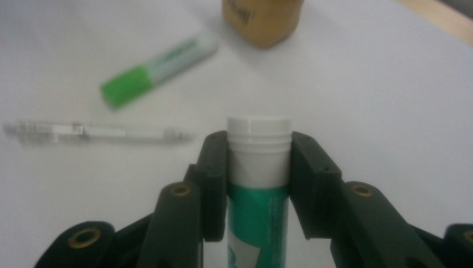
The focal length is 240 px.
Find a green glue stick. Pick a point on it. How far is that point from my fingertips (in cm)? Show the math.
Where the fingertips would meet: at (255, 148), depth ~ 11.2 cm
Green glue stick: at (136, 80), depth ~ 21.3 cm
Ahead = object depth - fingertip depth = 21.3 - 11.2 = 10.1 cm
Right of the fingertips ~ -9.6 cm
Down from the fingertips ~ -5.3 cm
Distance = sqrt(ahead**2 + right**2 + down**2) = sqrt(10.1**2 + (-9.6)**2 + (-5.3)**2) = 14.9 cm
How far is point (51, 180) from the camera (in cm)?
18.1
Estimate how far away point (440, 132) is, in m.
0.232
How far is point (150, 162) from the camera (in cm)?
19.5
